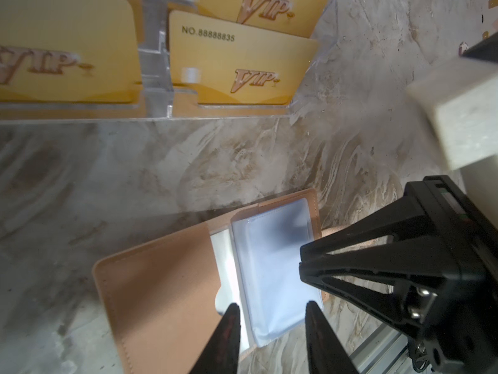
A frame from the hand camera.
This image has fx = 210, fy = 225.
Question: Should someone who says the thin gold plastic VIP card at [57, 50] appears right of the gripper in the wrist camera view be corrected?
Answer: yes

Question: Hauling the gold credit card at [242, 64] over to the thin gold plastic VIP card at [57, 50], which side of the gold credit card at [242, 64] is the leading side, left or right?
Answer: left

